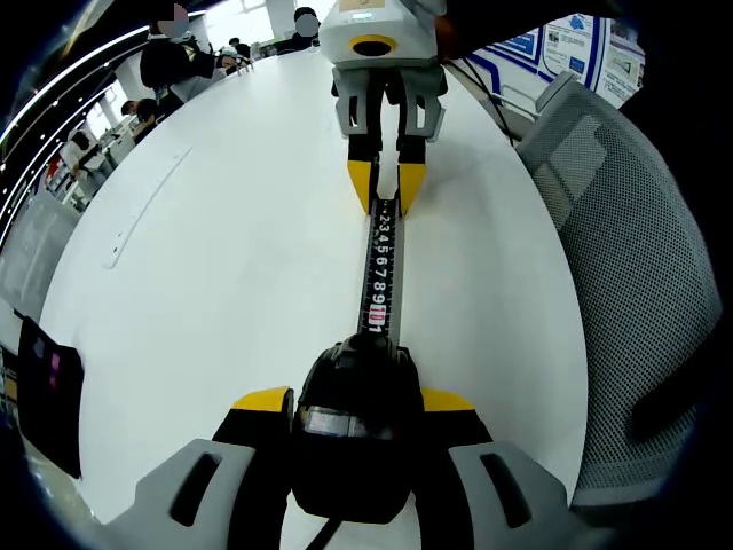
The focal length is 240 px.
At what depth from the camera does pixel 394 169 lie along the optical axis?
0.813 feet

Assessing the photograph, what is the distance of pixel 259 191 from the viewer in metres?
0.25

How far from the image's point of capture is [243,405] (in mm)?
81

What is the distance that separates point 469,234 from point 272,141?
0.31 meters

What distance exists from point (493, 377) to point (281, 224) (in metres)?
0.22

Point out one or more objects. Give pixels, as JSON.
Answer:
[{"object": "grey mesh chair", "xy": [619, 229]}, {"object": "tape measure case", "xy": [349, 424]}]

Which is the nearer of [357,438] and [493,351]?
[357,438]

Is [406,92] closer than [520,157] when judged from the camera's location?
Yes

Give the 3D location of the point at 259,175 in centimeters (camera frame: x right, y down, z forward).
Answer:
(-12.7, -12.9, 26.6)

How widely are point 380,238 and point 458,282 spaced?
71mm

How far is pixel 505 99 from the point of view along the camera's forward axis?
2.555 feet

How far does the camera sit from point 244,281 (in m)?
0.19

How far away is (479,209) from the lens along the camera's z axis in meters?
0.21

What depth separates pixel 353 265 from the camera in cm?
19.2

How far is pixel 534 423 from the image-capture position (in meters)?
0.12

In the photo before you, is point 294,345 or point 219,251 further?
point 219,251

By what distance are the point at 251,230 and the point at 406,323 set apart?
170 mm

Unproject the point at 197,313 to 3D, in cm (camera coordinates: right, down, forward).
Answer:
(-14.7, 3.1, 18.1)
